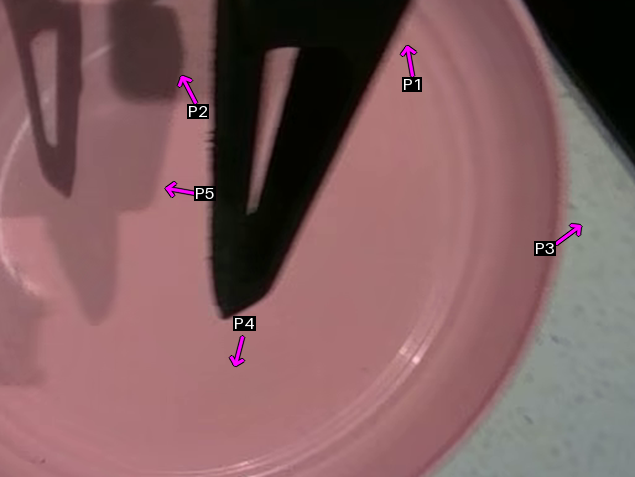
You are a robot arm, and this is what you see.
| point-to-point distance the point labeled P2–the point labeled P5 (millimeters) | 32 |
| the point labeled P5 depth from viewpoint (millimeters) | 232 |
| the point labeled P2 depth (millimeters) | 225 |
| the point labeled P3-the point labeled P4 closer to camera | point labeled P4 |
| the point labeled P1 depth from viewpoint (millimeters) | 244 |
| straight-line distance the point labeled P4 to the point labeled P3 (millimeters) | 129 |
